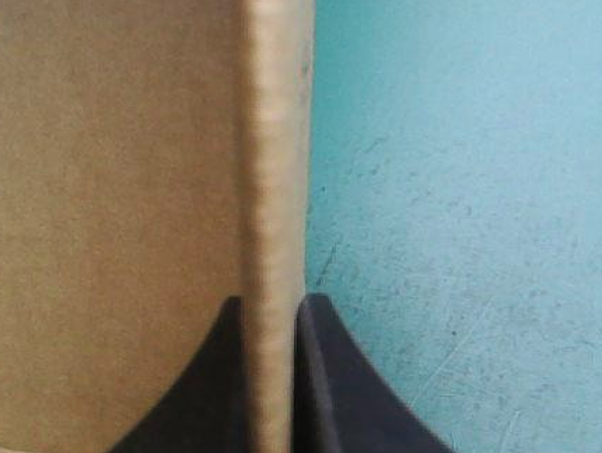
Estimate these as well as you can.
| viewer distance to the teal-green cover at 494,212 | 41.0 cm |
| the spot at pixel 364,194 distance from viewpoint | 42.4 cm |
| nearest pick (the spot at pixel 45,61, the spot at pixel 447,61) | the spot at pixel 45,61 |
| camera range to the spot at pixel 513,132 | 42.4 cm |
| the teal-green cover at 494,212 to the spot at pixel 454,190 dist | 2.6 cm |
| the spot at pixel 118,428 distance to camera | 19.0 cm |
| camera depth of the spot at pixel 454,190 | 41.7 cm |
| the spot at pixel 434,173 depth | 42.2 cm |
